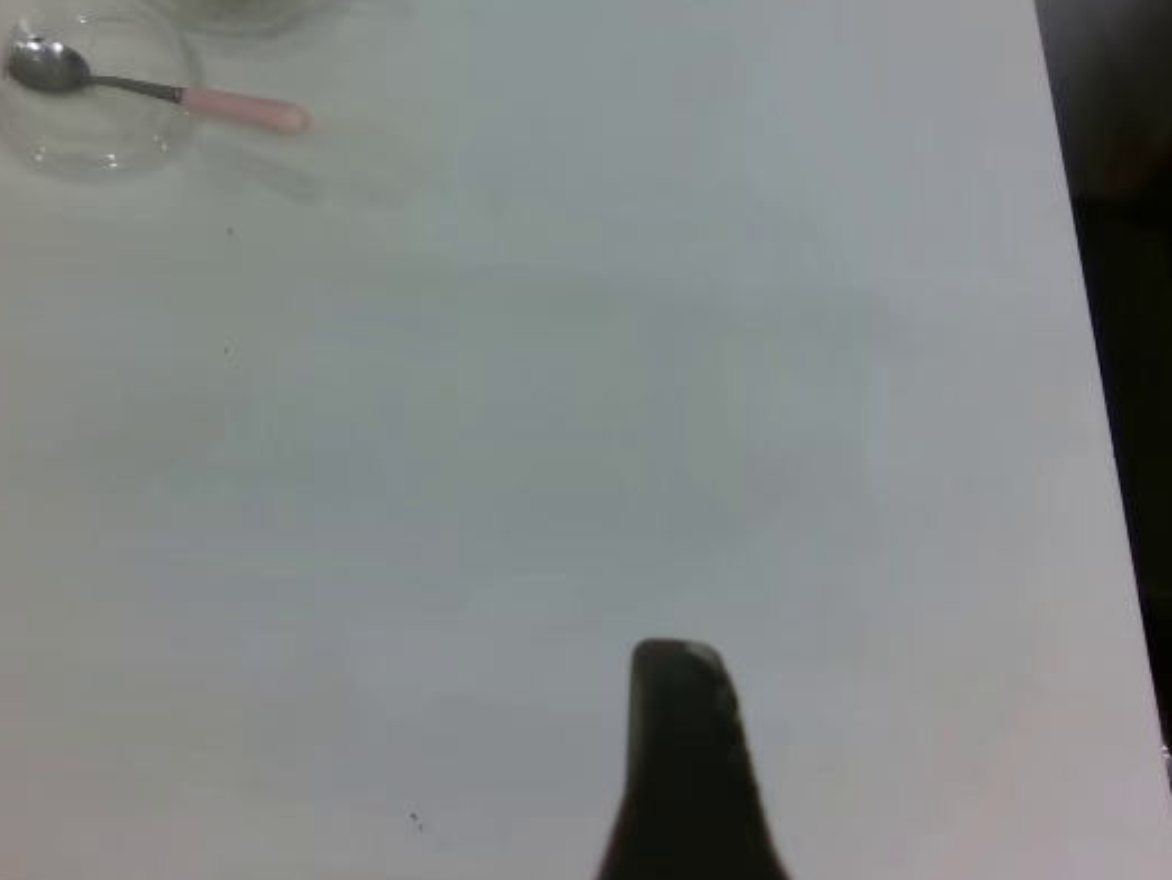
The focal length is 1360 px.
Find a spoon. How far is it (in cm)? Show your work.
Location: (46, 68)
Opposite edges: (10, 58), (306, 123)
Span in pixels = √((306 - 10)² + (123 - 58)²) = 303 px
Physical span ≈ 12.7 cm
Distance = focal length × physical span / span in pixels = 1360 × 12.7 / 303 = 57.0 cm
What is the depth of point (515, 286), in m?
0.542
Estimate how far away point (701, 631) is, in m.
0.479
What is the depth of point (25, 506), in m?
0.488
